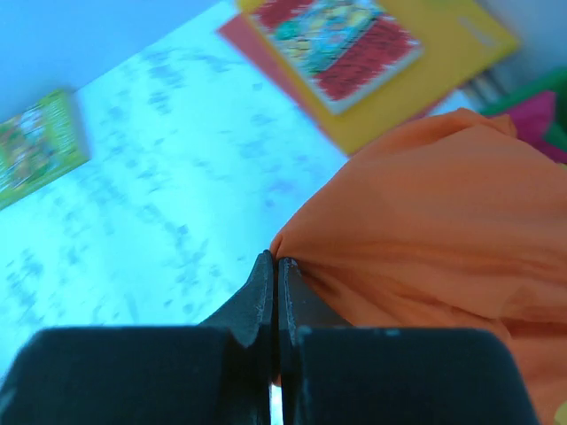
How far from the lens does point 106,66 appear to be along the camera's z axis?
56.9 centimetres

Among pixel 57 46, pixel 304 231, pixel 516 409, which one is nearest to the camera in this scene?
pixel 516 409

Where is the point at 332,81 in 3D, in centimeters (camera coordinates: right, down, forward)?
(6.3, -16.4, 42.7)

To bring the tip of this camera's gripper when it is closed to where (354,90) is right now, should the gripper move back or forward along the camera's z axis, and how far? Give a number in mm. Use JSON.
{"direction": "forward", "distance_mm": 268}

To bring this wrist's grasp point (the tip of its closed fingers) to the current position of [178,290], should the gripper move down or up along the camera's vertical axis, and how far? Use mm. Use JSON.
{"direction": "down", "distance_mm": 84}

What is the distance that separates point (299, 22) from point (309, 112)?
0.412ft

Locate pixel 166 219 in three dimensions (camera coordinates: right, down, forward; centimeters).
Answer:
(-16.3, 0.8, 49.2)

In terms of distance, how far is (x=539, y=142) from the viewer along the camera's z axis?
14.30 inches

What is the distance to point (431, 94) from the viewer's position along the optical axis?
1.364 feet

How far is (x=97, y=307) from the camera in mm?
492

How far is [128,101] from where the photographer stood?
0.552 meters

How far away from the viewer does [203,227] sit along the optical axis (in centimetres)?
47.5

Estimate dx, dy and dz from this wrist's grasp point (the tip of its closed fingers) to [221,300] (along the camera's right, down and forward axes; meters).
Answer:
(-0.076, 0.092, 0.299)

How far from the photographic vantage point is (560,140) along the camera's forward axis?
0.361 meters

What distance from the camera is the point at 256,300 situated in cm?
9.4

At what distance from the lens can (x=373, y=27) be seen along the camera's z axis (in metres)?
0.433

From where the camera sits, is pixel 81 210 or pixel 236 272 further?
pixel 81 210

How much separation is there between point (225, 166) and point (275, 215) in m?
0.103

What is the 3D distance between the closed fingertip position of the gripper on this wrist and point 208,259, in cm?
33.2

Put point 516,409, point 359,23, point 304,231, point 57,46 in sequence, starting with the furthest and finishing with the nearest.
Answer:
point 57,46 > point 359,23 > point 304,231 > point 516,409

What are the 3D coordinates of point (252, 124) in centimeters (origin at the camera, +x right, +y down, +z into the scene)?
(-4.2, -12.5, 48.7)

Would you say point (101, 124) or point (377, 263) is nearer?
point (377, 263)

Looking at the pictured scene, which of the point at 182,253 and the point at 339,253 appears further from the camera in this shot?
the point at 182,253

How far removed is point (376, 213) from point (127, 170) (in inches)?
18.77

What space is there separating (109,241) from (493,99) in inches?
21.67

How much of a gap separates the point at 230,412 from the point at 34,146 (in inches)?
25.75

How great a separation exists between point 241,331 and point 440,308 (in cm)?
10.1
